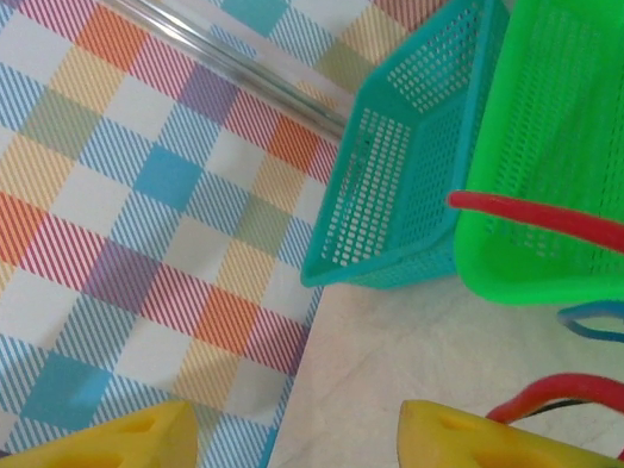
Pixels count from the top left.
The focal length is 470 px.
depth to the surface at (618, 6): 0.458 m
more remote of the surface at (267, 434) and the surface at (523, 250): the surface at (267, 434)
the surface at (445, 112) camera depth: 0.670 m
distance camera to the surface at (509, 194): 0.389 m
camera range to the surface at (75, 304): 0.637 m
